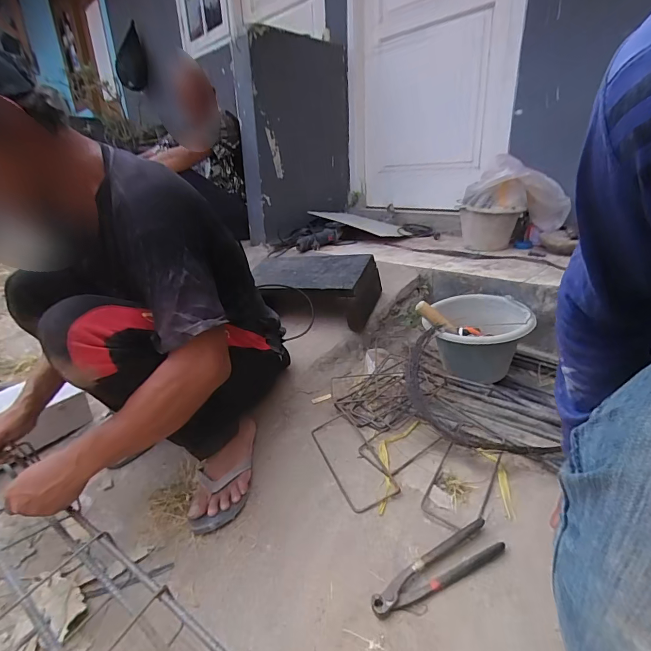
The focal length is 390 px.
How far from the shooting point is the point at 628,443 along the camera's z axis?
163mm

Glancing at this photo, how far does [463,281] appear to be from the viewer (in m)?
1.184

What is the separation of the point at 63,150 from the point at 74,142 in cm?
2.3

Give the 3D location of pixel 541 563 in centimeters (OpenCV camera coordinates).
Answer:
(31.9, 35.1, 57.4)

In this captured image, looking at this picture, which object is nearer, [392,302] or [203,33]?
[392,302]

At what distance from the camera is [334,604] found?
566mm

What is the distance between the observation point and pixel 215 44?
6.566 ft

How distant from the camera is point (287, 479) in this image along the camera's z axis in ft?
2.534

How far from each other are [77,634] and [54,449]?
1.667 feet

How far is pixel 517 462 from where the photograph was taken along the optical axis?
2.443 feet

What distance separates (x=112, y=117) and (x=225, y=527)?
252.0 cm

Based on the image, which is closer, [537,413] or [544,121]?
[537,413]

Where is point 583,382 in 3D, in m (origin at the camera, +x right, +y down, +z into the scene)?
(0.303, 0.068, 0.458)

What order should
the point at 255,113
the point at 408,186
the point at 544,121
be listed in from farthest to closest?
the point at 408,186
the point at 255,113
the point at 544,121

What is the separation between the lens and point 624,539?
0.525ft

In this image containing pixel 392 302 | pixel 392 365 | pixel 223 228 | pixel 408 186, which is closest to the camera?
pixel 223 228

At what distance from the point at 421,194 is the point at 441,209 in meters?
0.114

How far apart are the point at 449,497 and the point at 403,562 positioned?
139 mm

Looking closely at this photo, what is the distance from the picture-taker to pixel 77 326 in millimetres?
530

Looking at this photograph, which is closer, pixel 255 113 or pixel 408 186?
pixel 255 113

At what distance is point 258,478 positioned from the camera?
78.4cm

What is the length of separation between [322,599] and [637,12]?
1.655 metres

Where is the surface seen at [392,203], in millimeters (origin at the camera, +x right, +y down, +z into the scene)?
(321, -590, 1873)
